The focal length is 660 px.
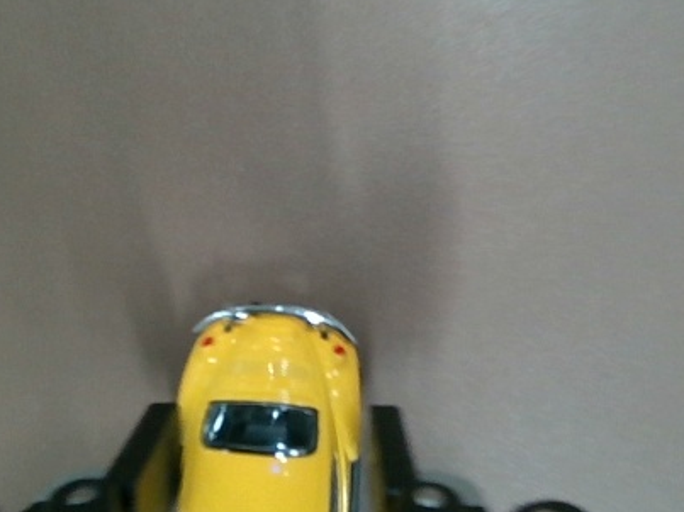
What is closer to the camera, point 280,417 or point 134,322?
point 280,417

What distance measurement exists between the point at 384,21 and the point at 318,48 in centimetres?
1.9

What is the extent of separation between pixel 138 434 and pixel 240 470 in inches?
0.97

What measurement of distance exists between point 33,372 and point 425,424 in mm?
110

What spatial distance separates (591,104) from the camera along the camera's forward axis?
0.553ft

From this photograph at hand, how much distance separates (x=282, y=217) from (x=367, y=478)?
7.2 centimetres

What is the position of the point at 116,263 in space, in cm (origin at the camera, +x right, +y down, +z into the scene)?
(-6.2, 0.2, 17.9)

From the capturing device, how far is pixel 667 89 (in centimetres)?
16.7

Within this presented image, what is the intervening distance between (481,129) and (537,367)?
0.213 feet

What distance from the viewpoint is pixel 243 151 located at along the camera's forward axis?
0.173 metres

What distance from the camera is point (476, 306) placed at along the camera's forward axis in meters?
0.177

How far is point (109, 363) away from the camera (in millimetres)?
183

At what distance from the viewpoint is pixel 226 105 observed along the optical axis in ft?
0.564

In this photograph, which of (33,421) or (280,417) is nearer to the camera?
(280,417)

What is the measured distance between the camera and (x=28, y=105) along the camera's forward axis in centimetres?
17.3

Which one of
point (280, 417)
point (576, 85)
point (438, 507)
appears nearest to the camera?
point (438, 507)

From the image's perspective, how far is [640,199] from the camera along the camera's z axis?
172mm

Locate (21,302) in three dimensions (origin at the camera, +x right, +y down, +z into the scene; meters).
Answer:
(-0.090, 0.013, 0.181)

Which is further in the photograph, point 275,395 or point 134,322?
point 134,322

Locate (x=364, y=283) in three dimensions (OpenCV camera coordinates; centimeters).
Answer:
(0.6, 0.7, 17.7)

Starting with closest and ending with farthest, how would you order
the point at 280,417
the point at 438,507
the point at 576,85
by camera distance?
1. the point at 438,507
2. the point at 280,417
3. the point at 576,85

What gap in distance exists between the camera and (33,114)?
174 mm

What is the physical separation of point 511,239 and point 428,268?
0.023m
